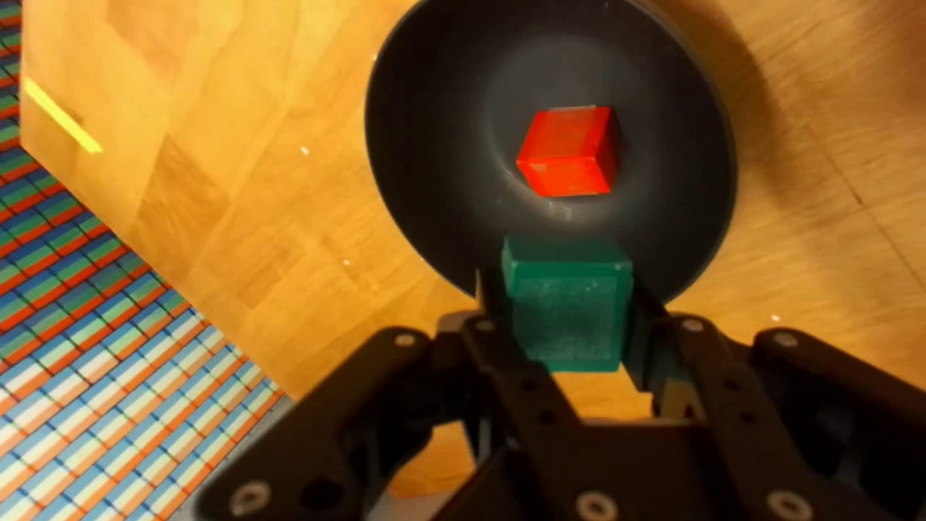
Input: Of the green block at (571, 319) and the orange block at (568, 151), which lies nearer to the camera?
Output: the green block
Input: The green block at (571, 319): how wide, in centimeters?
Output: 3.4 centimeters
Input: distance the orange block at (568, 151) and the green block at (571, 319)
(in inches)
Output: 5.1 inches
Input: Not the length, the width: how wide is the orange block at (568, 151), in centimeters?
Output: 4.8 centimeters
